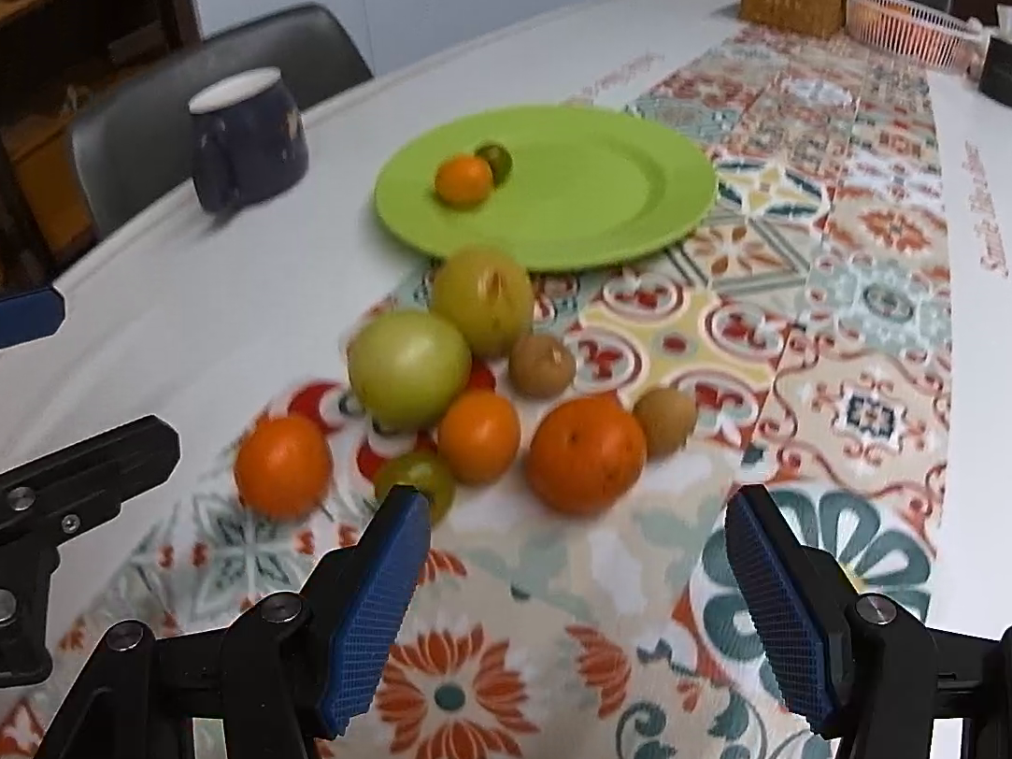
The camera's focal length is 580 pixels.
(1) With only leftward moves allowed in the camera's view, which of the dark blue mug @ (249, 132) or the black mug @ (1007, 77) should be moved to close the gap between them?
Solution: the black mug
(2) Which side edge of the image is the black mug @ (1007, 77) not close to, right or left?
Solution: left
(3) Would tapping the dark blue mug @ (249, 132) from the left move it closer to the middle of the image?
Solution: yes
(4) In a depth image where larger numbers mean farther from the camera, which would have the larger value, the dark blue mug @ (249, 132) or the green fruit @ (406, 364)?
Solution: the dark blue mug
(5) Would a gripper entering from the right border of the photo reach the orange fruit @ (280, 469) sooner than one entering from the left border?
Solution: no
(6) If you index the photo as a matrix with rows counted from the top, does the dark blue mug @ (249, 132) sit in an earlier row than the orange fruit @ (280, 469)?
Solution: yes
